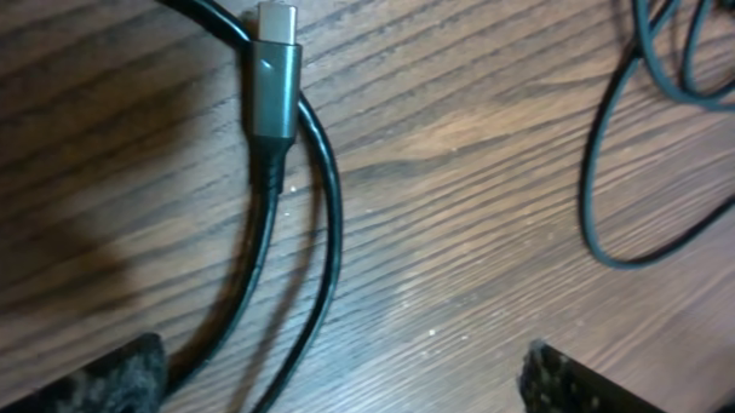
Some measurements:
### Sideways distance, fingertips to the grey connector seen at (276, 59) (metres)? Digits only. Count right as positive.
-0.015

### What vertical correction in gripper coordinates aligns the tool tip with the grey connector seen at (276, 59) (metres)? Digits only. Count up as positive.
0.065

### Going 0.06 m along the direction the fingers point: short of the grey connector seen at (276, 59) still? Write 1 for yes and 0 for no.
0

